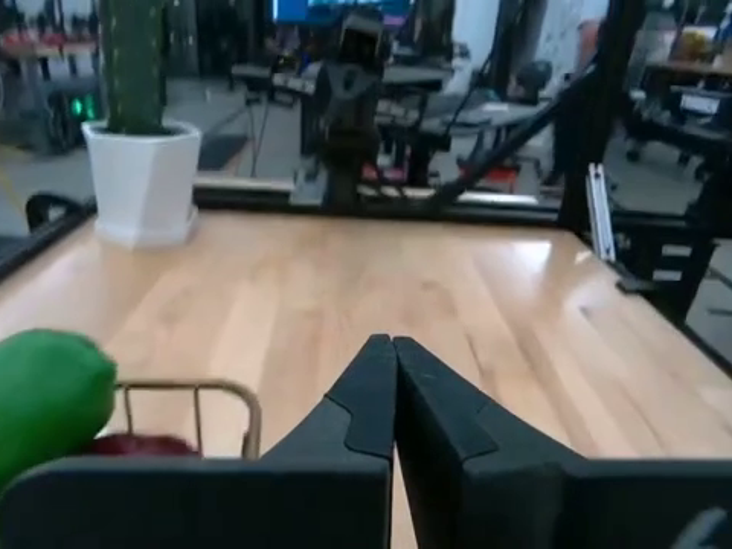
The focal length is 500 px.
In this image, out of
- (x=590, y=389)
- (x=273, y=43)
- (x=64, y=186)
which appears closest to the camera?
(x=590, y=389)

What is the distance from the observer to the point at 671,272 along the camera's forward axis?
82.5cm

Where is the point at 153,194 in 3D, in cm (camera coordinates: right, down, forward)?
(-25.9, -9.7, 58.9)

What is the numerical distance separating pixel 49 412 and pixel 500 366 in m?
0.369

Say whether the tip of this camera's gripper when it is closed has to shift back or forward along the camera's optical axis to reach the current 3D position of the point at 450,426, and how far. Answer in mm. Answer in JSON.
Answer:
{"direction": "back", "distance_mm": 43}

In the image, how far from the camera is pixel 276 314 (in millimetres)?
497

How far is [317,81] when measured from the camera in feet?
1.854

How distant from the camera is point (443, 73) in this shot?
66.02 inches

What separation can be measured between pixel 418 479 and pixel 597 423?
0.357 meters

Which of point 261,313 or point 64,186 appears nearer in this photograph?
point 261,313

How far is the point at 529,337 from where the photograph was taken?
49.3 cm

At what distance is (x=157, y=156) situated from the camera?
1.866 ft

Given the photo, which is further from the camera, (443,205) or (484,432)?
(443,205)

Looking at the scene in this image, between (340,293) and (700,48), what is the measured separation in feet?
18.931

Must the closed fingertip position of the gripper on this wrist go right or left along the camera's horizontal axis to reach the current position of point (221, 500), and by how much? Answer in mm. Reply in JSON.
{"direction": "left", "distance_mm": 16}

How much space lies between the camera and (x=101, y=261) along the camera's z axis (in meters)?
0.572

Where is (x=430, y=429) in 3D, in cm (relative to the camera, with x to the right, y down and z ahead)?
(1.0, 2.3, 7.4)

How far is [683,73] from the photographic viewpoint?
497.5 cm

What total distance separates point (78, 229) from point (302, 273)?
12.95 inches

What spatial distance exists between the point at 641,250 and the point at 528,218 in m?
0.194

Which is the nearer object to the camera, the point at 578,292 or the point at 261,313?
the point at 261,313

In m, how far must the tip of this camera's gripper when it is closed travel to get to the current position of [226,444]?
0.269

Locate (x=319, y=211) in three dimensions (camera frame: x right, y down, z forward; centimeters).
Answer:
(-7.3, -9.8, 77.0)

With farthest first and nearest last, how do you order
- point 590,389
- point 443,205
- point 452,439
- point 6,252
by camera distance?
1. point 443,205
2. point 6,252
3. point 590,389
4. point 452,439

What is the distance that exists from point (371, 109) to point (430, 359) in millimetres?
508

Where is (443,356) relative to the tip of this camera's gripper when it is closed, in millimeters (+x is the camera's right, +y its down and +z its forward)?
(64, 55, 344)

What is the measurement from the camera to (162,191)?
594 millimetres
